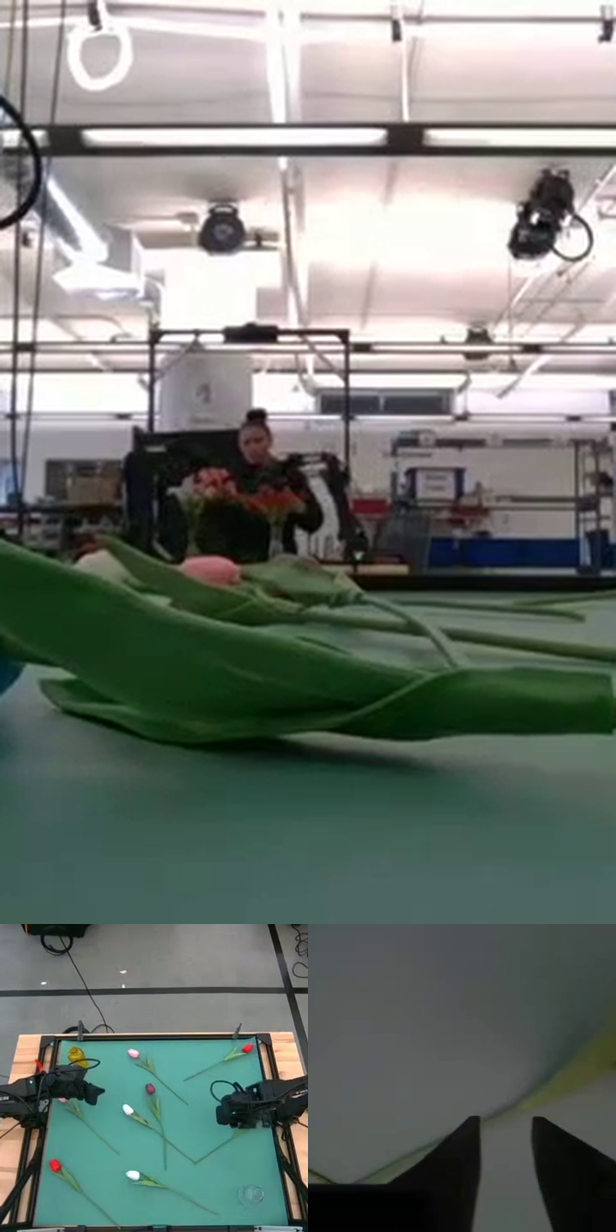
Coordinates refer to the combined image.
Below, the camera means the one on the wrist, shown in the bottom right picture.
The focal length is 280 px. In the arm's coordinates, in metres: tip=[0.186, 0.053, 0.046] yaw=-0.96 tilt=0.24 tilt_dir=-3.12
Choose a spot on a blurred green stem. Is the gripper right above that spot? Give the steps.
Blurred green stem: pixel (608, 1060)
Where the gripper would land: (514, 1062)
Offset right in the image: about 0.049 m
Offset up in the image: about 0.006 m
Image right, in the arm's axes = (cos(yaw), sin(yaw)) = (cos(-0.96), sin(-0.96)) = (0.574, -0.819)
Image up, in the arm's axes = (-sin(yaw), cos(yaw)) = (0.819, 0.574)
Move = offset right * image right + offset up * image up = 0.049 * (0.574, -0.819) + 0.006 * (0.819, 0.574) = (0.033, -0.037) m
New position = tip + move = (0.186, 0.053) + (0.033, -0.037) = (0.219, 0.016) m
Distance to move = sqrt(0.033^2 + (-0.037)^2) = 0.050 m
Lined up (within 0.02 m)? 0.050 >= 0.02, so no
